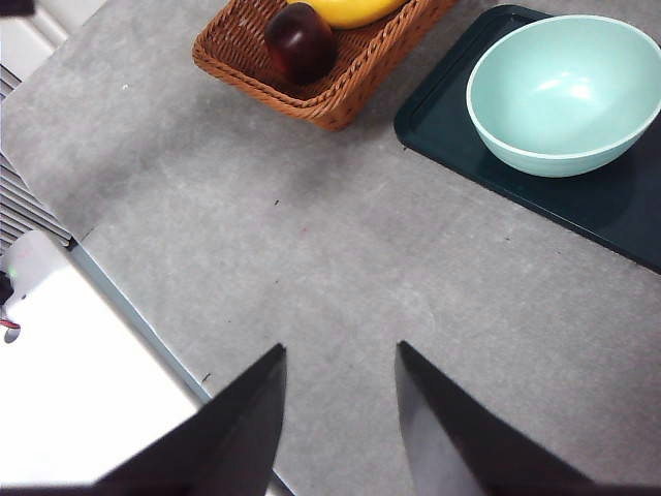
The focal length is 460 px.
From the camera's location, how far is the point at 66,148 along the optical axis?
547 millimetres

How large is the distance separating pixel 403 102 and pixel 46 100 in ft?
1.571

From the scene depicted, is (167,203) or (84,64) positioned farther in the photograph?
(84,64)

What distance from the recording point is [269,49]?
0.424 meters

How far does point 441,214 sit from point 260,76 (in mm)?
248

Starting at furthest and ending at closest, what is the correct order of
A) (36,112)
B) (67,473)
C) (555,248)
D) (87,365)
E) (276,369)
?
(36,112) → (87,365) → (67,473) → (555,248) → (276,369)

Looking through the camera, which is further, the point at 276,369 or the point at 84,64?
the point at 84,64

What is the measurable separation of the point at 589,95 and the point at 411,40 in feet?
0.503

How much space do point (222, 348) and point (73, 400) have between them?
14.0cm

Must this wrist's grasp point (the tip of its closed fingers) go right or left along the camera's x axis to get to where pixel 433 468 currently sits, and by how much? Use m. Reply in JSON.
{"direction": "right", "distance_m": 0.017}

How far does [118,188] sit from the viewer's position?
1.598 feet

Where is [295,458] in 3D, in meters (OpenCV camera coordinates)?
(-0.029, 0.142, 0.312)

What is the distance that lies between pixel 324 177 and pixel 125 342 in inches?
8.73

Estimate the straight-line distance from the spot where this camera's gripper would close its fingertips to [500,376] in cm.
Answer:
20.5

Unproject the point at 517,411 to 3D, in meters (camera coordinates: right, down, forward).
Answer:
(0.108, 0.100, 0.283)

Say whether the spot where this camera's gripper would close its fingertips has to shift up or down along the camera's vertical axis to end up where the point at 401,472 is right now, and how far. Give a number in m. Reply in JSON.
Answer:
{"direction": "down", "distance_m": 0.110}

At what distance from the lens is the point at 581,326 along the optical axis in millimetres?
292

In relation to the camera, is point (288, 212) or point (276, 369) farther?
point (288, 212)

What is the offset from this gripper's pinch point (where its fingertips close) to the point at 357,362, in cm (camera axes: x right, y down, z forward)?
(1.2, 5.1, 20.3)

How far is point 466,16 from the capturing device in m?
0.436

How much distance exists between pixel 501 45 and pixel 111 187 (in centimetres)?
39.6

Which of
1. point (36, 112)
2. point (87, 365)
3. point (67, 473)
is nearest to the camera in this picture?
point (67, 473)

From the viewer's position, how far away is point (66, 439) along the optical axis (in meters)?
0.376

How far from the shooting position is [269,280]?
379 millimetres

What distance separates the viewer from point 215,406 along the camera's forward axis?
0.089m

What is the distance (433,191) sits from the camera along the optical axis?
0.367m

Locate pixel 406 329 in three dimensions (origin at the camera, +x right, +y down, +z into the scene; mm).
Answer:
(47, 58, 325)
